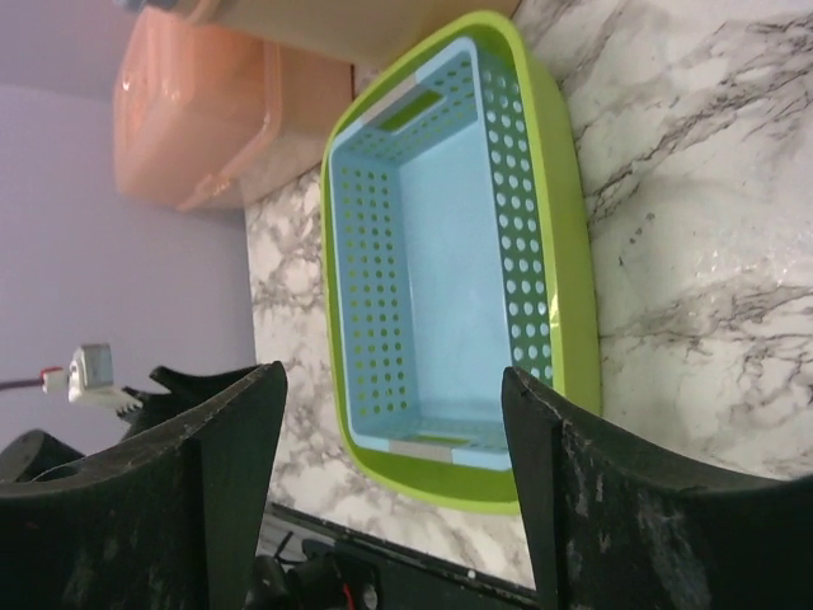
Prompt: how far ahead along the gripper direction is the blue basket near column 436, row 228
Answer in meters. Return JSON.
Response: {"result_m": 0.302}

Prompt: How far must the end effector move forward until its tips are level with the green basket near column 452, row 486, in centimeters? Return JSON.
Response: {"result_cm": 6.0}

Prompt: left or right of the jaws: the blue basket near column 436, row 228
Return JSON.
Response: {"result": "right"}

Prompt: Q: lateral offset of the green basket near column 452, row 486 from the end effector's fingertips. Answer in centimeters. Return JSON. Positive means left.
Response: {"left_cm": -3.8}

